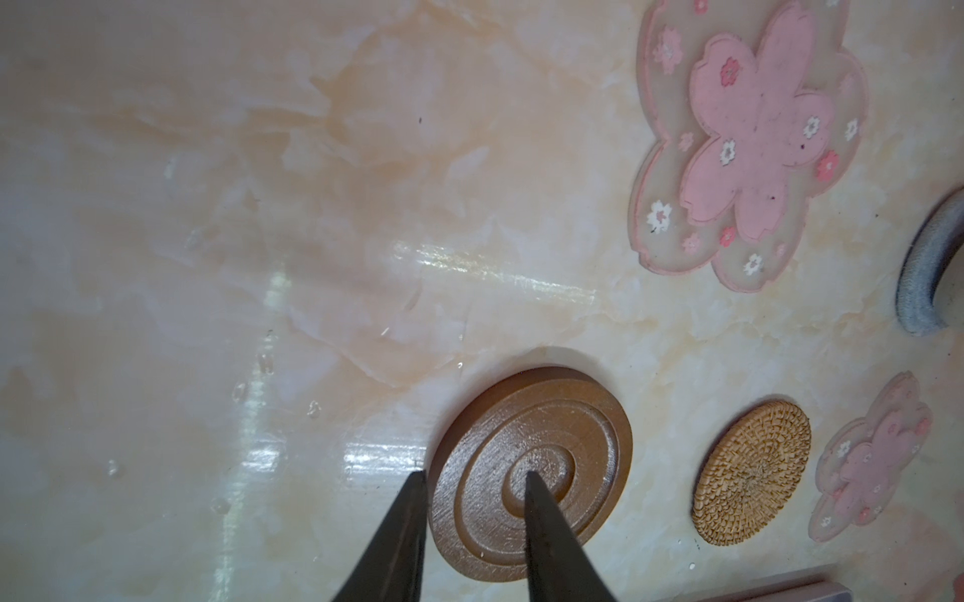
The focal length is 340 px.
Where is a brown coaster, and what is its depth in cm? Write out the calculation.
Location: (754, 467)
Opposite edges: (704, 538), (799, 408)
Span in the image = √((799 − 704)² + (538 − 408)²) = 161 px
Actual span ≈ 10.7 cm
Distance from the camera = focal length × actual span ÷ span in the image = 340 × 10.7 ÷ 161 = 22.6 cm
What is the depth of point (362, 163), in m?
0.12
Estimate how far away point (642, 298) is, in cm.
17.1
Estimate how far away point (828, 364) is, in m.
0.24
